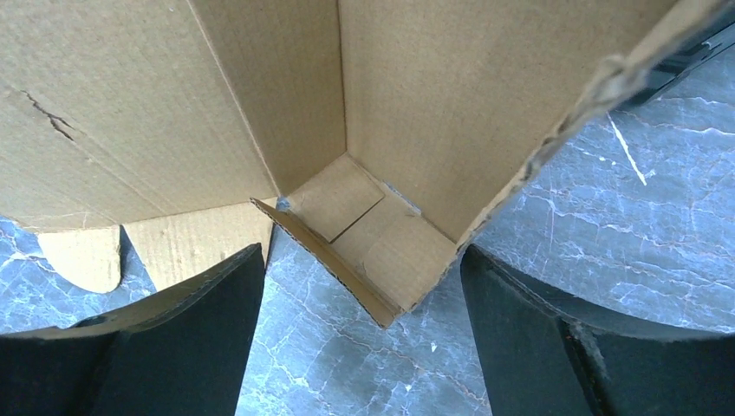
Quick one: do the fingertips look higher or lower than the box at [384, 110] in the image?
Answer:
Lower.
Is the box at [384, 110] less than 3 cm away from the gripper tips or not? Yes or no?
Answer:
No.
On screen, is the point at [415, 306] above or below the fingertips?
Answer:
Below.
